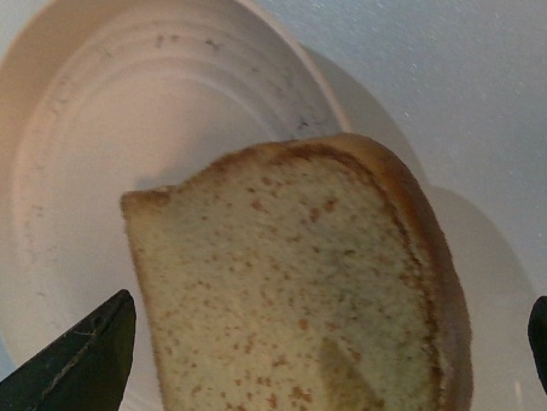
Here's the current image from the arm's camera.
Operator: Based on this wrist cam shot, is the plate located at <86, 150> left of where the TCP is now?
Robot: yes
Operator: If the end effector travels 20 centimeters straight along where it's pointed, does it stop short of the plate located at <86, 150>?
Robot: no
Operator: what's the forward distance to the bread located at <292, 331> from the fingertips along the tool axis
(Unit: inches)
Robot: Roughly 1.2 inches.
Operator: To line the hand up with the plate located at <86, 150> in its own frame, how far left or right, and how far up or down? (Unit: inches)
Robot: Left by 4.3 inches, down by 1.0 inches.
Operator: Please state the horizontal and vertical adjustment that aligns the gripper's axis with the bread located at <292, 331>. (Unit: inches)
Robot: Left by 0.3 inches, down by 1.5 inches.
